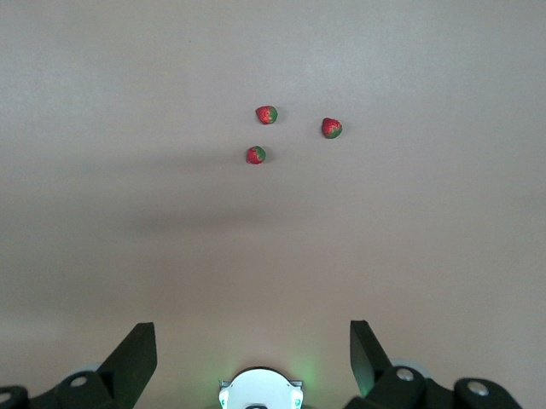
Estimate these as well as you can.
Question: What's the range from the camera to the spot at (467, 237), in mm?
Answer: Roughly 632 mm

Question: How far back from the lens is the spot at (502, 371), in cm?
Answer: Roughly 72.7 cm

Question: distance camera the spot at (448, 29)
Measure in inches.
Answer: Roughly 20.8 in

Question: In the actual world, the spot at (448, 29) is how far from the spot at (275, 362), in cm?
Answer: Roughly 72.7 cm

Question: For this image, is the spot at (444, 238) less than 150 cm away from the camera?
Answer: Yes

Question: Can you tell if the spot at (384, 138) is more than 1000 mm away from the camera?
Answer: No

